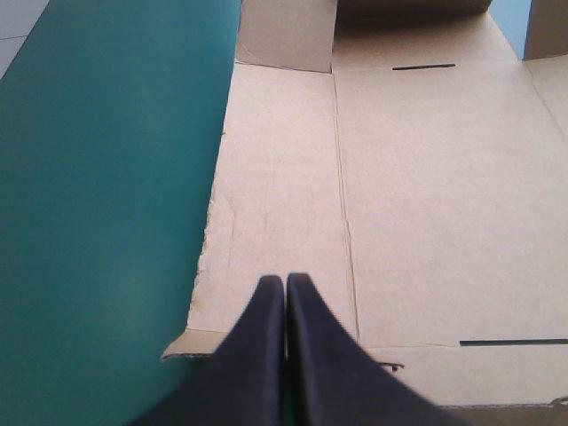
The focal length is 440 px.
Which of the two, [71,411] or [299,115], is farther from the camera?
[299,115]

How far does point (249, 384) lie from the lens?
2.70 inches

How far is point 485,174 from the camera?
0.337m

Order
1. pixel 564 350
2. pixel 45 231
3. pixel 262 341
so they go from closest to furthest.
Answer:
1. pixel 262 341
2. pixel 564 350
3. pixel 45 231

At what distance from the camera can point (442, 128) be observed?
0.375 metres

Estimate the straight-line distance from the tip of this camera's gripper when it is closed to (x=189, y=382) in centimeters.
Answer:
5.3

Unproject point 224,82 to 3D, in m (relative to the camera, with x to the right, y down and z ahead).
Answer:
(-0.058, -0.112, 0.455)

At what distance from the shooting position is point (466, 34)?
0.466 metres

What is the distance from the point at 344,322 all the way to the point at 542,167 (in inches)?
7.83

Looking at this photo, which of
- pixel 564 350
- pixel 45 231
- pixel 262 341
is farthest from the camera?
pixel 45 231

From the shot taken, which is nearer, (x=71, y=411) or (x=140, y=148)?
(x=71, y=411)

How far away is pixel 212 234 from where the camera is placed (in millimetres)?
323

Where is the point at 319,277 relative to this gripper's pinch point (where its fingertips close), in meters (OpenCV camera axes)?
(0.024, 0.026, 0.172)

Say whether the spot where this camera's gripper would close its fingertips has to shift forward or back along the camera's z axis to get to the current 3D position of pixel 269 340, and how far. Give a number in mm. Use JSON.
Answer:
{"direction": "back", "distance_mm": 37}

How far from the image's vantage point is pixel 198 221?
33.6cm

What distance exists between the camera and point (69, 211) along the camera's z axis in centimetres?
35.5

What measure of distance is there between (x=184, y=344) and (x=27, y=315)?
11.4 centimetres

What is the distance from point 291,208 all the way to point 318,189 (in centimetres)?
2.7

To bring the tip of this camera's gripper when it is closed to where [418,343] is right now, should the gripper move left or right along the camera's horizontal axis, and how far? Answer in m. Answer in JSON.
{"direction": "right", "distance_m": 0.079}

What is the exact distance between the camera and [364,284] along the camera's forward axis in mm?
285

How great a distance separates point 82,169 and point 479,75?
0.373 m

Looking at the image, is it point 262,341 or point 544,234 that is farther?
point 544,234

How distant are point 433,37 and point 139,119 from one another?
315 millimetres

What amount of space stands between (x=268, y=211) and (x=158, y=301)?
101mm

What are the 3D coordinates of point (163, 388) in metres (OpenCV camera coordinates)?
(-0.067, 0.114, 0.255)

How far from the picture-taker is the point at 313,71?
452mm

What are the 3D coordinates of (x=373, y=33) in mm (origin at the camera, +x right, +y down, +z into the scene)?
(102, -175, 487)
